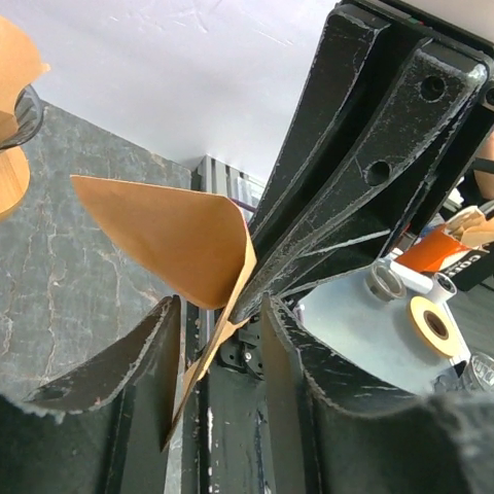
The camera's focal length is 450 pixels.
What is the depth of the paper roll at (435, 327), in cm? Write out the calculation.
Physical size ≈ 11.8 cm
Endpoints: (412, 298), (456, 354)
Apparent size = √((456 - 412)² + (354 - 298)²) = 71 px
Depth = focal length · physical size / apparent size = 450 · 11.8 / 71 = 74.8 cm
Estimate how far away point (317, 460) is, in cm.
5.2
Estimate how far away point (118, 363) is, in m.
0.086
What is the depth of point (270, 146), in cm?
77.7
